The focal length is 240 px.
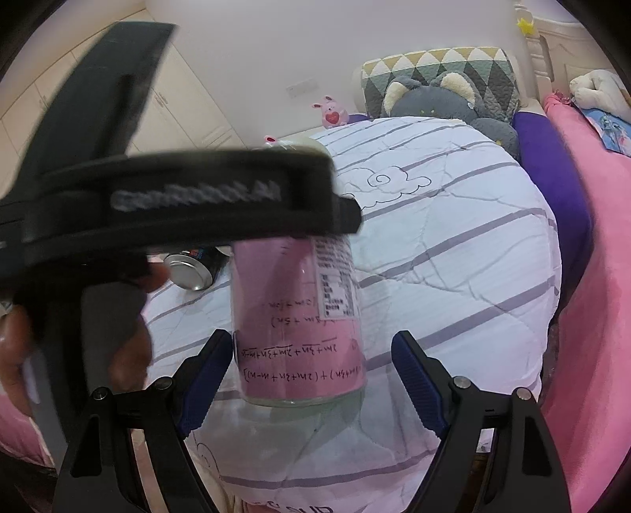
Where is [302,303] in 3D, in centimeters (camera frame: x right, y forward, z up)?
(-0.5, 9.4, -1.8)

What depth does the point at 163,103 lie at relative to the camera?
4.574ft

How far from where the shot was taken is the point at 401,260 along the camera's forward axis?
0.164 metres

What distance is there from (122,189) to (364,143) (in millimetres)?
358

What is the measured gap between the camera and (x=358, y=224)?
0.113 m

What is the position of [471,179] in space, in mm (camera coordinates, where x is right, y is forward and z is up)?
(145, 185, 73)

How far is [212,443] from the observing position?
0.404 feet

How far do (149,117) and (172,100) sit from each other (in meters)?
0.238

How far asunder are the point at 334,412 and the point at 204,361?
0.078m

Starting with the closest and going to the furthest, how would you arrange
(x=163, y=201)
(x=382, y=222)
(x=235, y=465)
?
(x=163, y=201)
(x=235, y=465)
(x=382, y=222)

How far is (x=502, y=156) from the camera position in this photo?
7.46 inches

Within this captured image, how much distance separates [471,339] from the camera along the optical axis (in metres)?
0.106

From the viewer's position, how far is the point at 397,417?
0.098 meters

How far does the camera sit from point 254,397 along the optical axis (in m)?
0.088

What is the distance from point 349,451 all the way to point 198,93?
92.18 inches

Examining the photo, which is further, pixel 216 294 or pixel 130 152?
pixel 130 152

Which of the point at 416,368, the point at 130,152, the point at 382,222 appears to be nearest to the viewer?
the point at 416,368

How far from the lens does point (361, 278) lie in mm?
171

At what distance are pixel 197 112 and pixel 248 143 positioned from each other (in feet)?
1.843

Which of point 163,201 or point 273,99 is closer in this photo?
point 163,201

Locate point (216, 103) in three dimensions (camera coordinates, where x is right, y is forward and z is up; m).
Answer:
(-0.853, 1.697, 1.354)

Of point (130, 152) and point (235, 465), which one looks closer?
point (235, 465)

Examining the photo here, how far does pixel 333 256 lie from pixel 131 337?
0.088 meters
